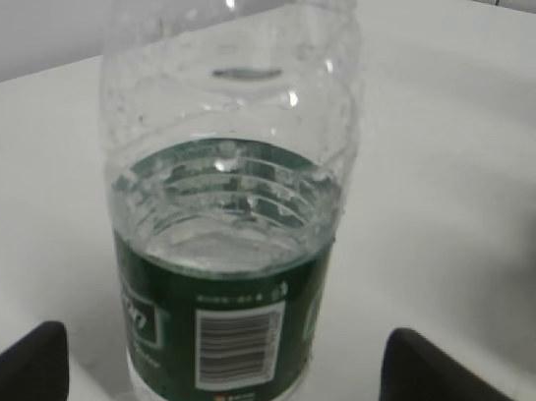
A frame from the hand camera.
How much left-right adjustment before the fingers are lined up with the bottle at 226,294?
left 1 millimetre
How far does the camera sit from the bottle at 226,294?
106 millimetres
Up or down from the gripper's aim in the wrist cam: how far to the bottle at 226,294?
up 20 millimetres
